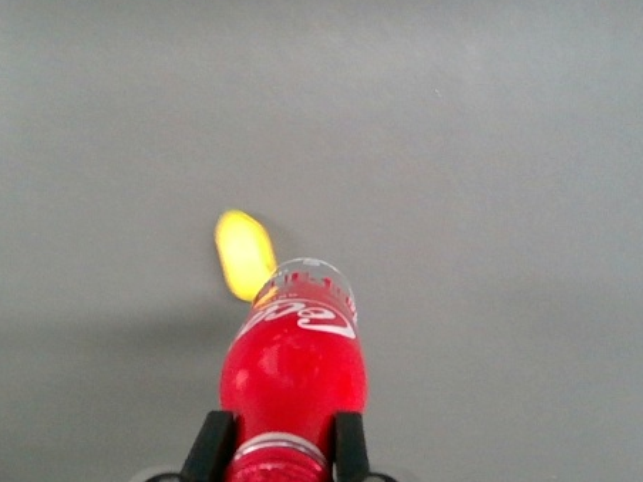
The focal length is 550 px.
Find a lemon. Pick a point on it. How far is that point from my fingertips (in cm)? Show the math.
Where the fingertips would meet: at (276, 443), depth ~ 15.5 cm
Lemon: at (243, 255), depth ~ 48.8 cm
Ahead = object depth - fingertip depth = 48.8 - 15.5 = 33.3 cm
Right of the fingertips ~ -5.0 cm
Down from the fingertips ~ -5.3 cm
Straight-line distance = sqrt(ahead**2 + right**2 + down**2) = sqrt(33.3**2 + (-5.0)**2 + (-5.3)**2) = 34.1 cm
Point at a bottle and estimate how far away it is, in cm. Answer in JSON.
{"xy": [288, 404], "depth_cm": 14.2}
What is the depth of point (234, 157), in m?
0.521
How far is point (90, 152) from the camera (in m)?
0.513
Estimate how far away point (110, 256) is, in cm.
53.2
